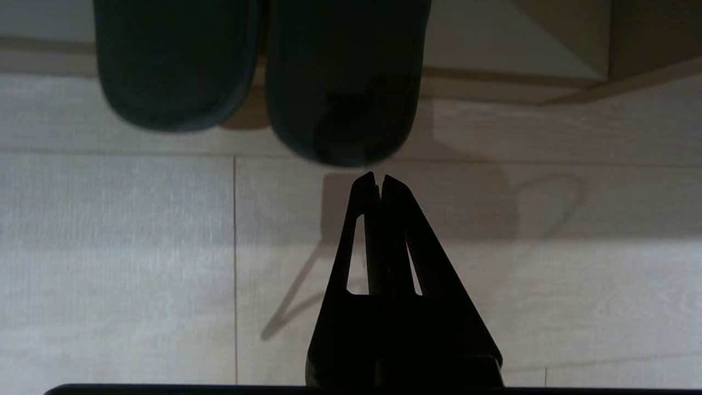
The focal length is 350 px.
### Find the slippers. Give the pixel, then the depth in millimetres.
(205, 69), 163 mm

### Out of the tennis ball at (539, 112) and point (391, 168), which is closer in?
This photo doesn't show any tennis ball.

